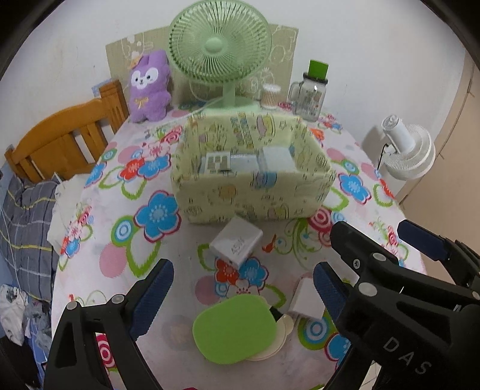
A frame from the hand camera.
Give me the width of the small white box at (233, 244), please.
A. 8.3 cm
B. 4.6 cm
B
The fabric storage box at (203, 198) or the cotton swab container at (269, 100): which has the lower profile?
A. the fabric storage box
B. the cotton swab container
B
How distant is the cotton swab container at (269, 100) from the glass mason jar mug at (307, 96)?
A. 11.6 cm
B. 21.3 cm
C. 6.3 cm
A
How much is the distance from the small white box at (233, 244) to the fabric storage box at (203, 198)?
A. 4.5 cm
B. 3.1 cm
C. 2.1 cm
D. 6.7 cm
D
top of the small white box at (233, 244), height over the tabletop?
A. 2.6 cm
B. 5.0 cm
A
